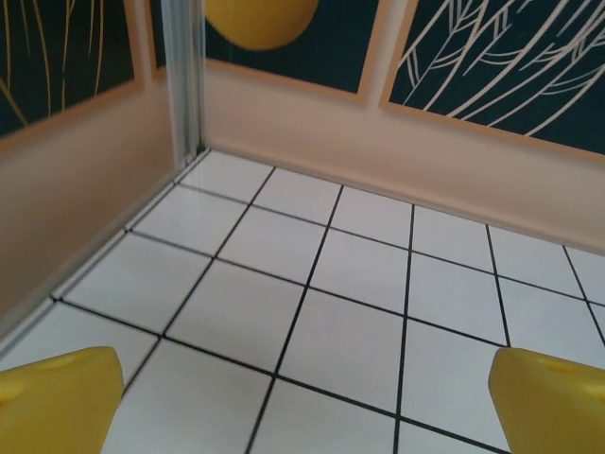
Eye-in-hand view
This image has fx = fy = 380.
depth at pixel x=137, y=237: 39.2 cm
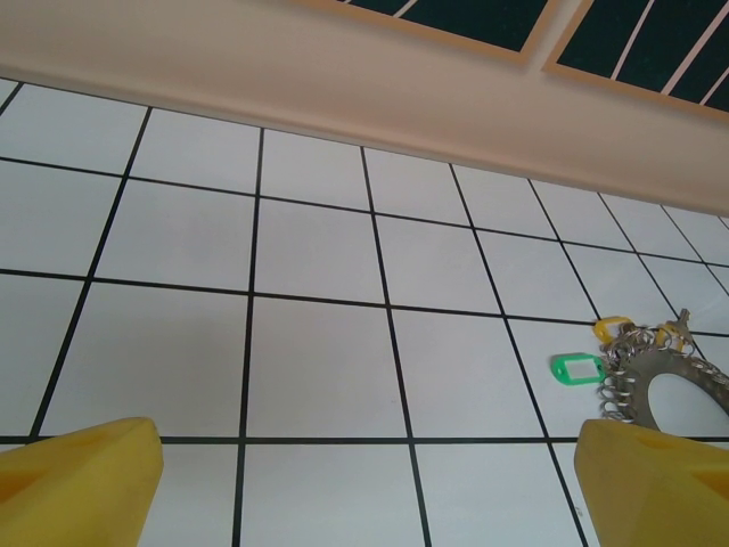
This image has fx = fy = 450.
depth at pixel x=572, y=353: 35.8 cm
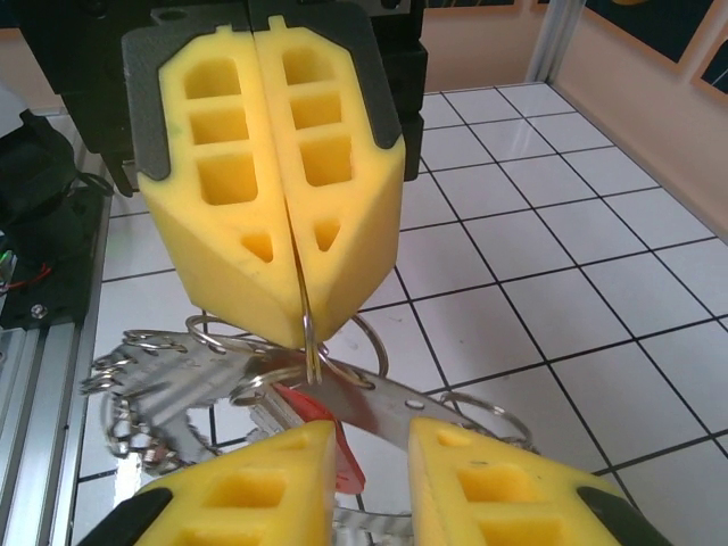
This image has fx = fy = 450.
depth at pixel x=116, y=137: 12.7 cm
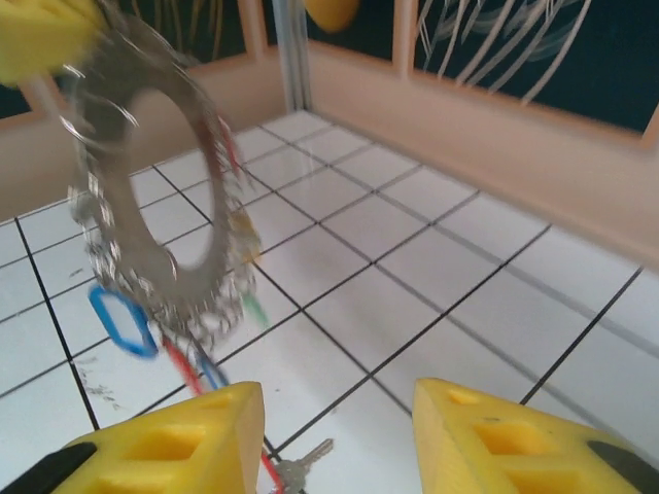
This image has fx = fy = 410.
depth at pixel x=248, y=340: 38.6 cm
